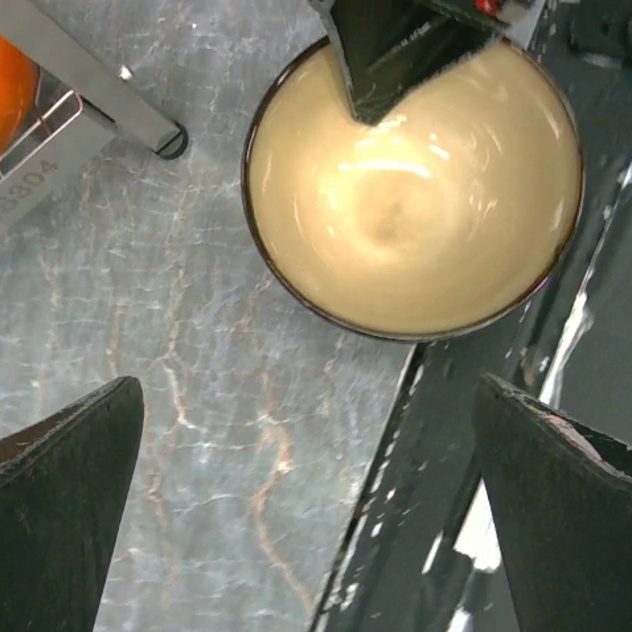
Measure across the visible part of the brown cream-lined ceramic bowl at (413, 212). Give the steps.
Physical span ≈ 12.9 cm
Opposite edges: (243, 188), (580, 193)
Span in pixels = √((580 − 243)² + (193 − 188)²) = 337 px
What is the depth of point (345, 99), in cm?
24.9
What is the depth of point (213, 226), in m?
0.333
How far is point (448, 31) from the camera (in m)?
0.207
